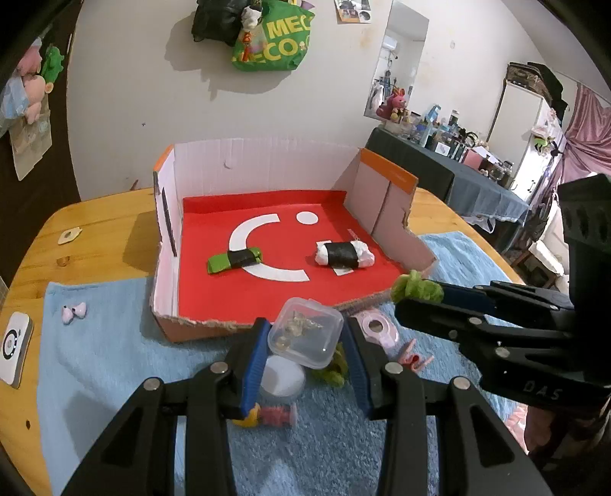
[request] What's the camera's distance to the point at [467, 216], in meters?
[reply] It's 0.96 meters away.
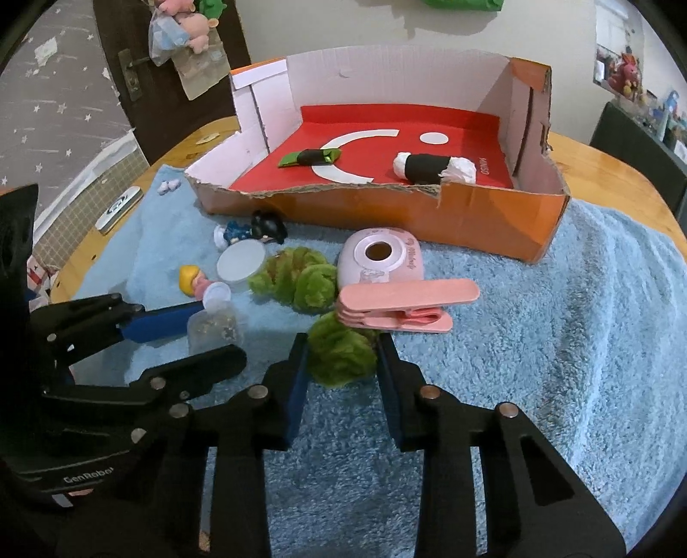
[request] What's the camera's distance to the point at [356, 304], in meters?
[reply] It's 0.10 meters away.
